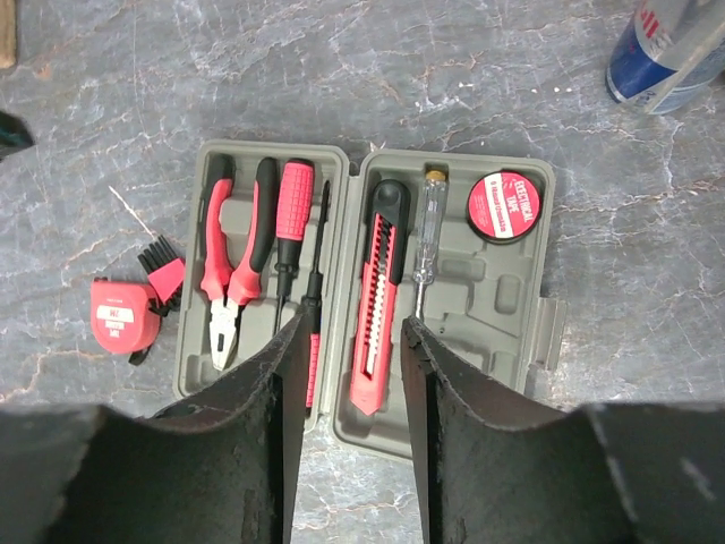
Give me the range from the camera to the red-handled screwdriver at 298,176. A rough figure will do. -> ~31 cm
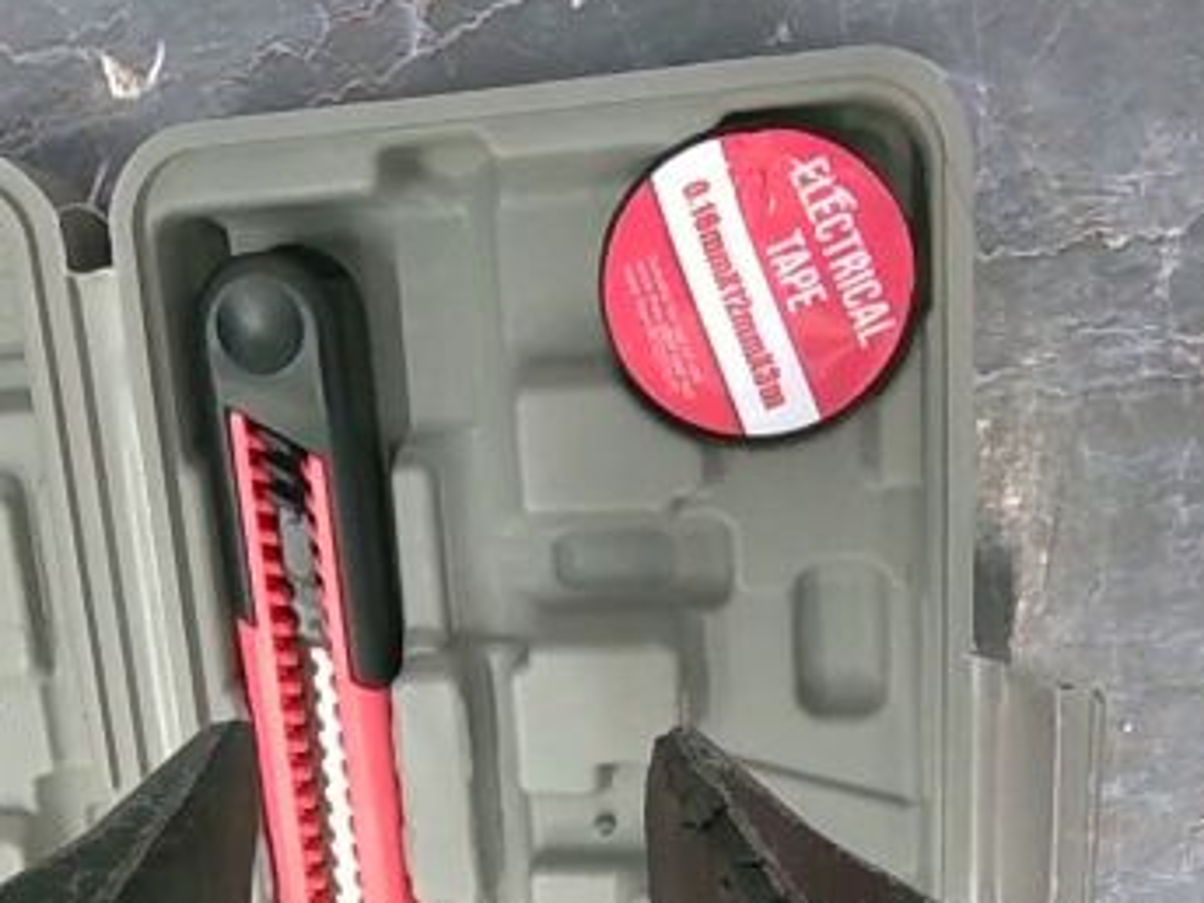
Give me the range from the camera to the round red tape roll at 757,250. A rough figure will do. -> ~19 cm
